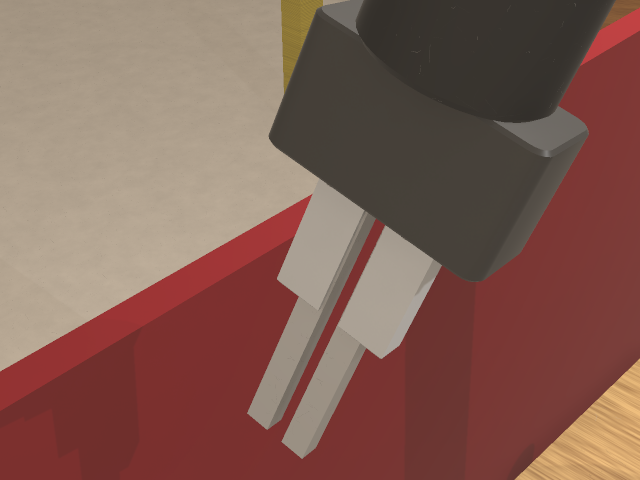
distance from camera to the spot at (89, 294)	2.37 m
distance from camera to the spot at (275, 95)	3.18 m
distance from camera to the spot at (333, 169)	0.36 m
